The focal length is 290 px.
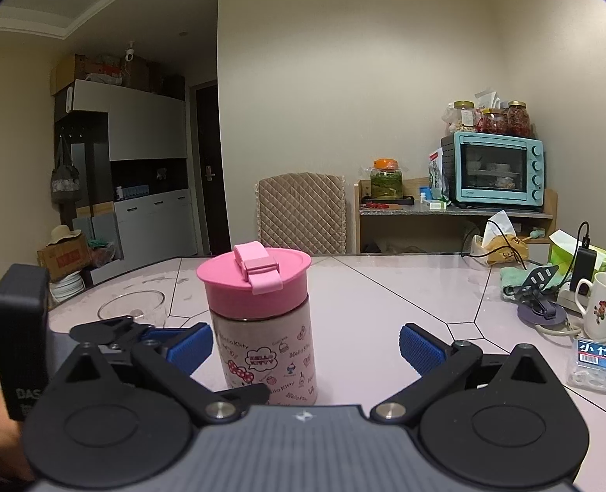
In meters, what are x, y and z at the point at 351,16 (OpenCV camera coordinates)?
(0.247, -1.215, 1.156)

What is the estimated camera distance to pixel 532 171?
35.26 inches

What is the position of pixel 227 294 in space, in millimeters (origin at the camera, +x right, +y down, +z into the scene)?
(-52, 33, 194)

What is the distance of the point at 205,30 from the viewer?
1.876 metres

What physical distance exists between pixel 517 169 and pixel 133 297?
4.380 feet

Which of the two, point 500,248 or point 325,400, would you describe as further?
point 500,248

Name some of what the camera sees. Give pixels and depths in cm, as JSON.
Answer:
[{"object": "padded chair", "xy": [302, 212], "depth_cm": 133.4}, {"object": "bottle", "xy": [261, 338], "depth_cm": 20.1}]

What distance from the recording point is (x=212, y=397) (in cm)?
6.0

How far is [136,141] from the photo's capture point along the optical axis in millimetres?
2223

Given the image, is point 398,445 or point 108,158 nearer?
point 398,445

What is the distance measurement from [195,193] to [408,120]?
8.338 ft

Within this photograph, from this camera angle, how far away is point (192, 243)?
10.200 feet

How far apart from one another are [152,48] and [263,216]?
6.929ft

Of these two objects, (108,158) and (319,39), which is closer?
(319,39)

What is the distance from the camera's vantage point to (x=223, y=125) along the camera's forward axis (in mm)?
1475

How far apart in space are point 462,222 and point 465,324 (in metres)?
1.043

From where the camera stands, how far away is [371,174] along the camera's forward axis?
1262mm

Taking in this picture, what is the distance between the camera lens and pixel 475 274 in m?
0.513
